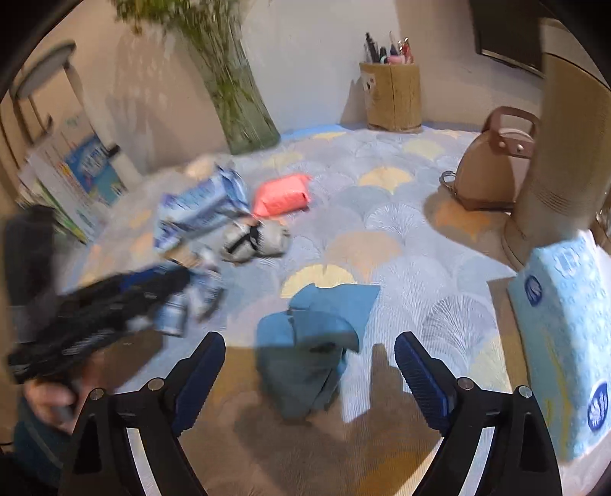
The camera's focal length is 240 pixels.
Question: I'm trying to tell which is farther from the camera, the surface at (427, 409) or the surface at (390, 439).
Answer: surface at (390, 439)

Question: Please tell me the depth of the surface at (430, 380) as seen from the camera. (in mm) Digits only.
Answer: 72

Question: Farther one, the surface at (500, 348) or the surface at (334, 100)?
Answer: surface at (334, 100)

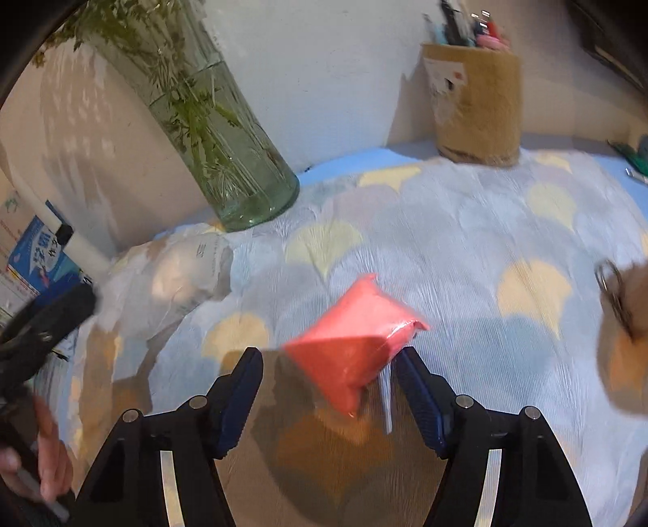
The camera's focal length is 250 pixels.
Question: Please tell me the depth of the surface at (303, 104) as seen from the camera. (in mm) Digits only.
Answer: 208

Question: Farther one, the surface at (202, 311) or the surface at (487, 391)?
Answer: surface at (202, 311)

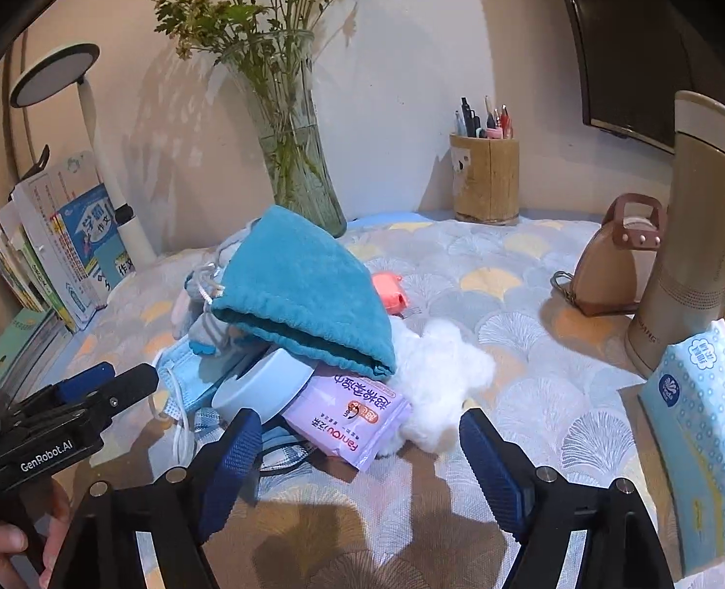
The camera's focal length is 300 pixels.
Question: Please tell me the depth of the surface at (123, 267) as seen from the camera. (in mm) Digits only.
Answer: 455

Question: Farther one, the surface at (470, 229) or the surface at (511, 408)?
Answer: surface at (470, 229)

